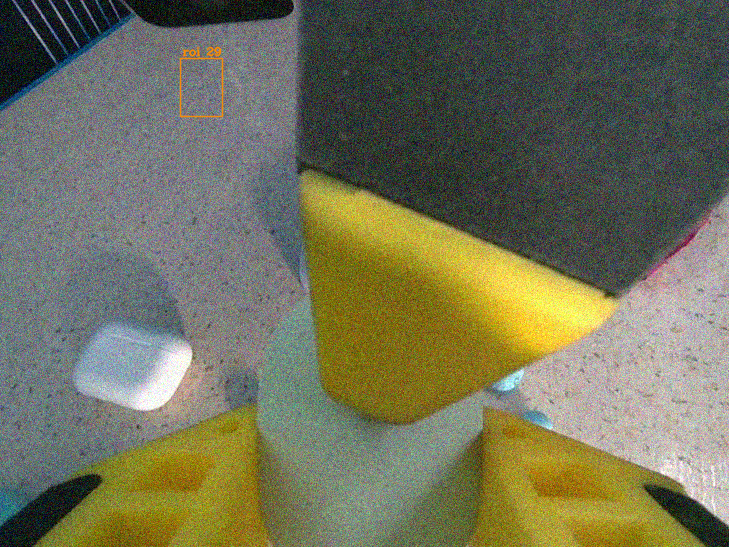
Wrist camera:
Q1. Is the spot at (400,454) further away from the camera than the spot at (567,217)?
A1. Yes.

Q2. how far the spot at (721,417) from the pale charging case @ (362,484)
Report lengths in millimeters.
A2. 218 millimetres.

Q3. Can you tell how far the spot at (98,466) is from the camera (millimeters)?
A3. 64 millimetres.

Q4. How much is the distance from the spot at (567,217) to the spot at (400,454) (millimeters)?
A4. 49 millimetres.

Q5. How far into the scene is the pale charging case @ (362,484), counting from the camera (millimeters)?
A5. 71 millimetres.

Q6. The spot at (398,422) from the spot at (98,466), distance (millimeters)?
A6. 45 millimetres.

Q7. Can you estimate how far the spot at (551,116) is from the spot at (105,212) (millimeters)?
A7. 364 millimetres.

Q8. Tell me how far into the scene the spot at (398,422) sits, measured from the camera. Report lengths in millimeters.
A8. 69 millimetres.

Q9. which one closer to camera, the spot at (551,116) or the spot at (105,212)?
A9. The spot at (551,116).

